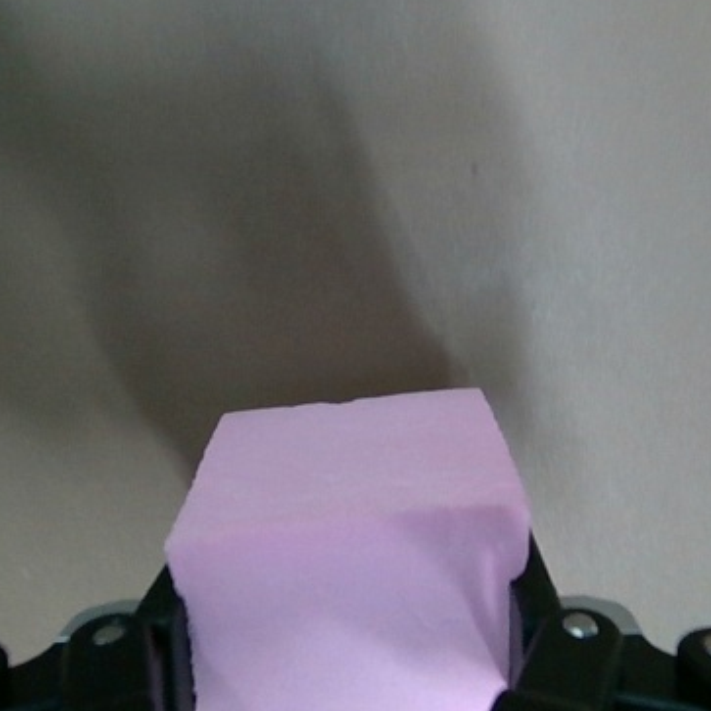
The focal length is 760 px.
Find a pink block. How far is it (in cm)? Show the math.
Location: (349, 545)
Edge pixels: (171, 566), (523, 566)
Size in pixels = 523 - 171 = 352 px
Actual size ≈ 6.0 cm
Distance from the camera = focal length × actual size / size in pixels = 760 × 6.0 / 352 = 13.0 cm
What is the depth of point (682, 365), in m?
0.199
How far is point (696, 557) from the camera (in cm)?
20.7
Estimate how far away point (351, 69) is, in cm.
18.2
